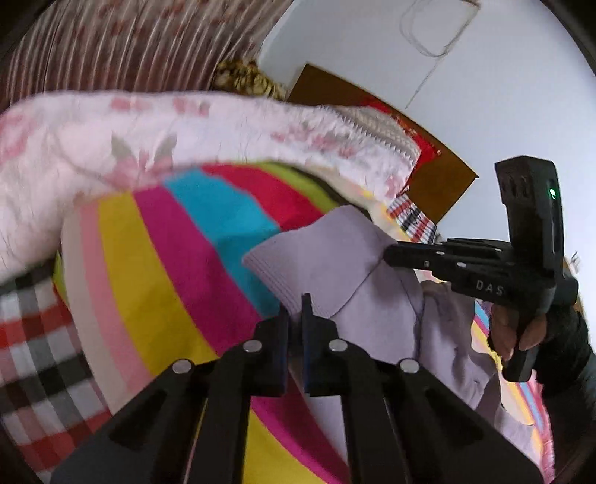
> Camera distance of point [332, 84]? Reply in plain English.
Point [332, 84] lies at roughly 139.3 cm from the camera.
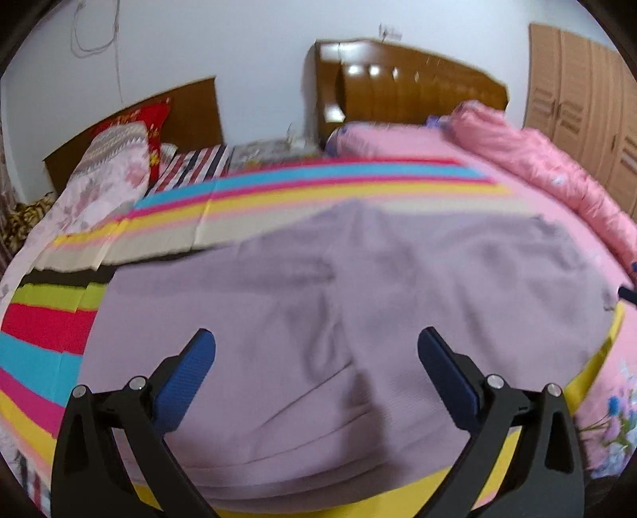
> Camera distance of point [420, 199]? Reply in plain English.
Point [420, 199] lies at roughly 37.3 cm from the camera.
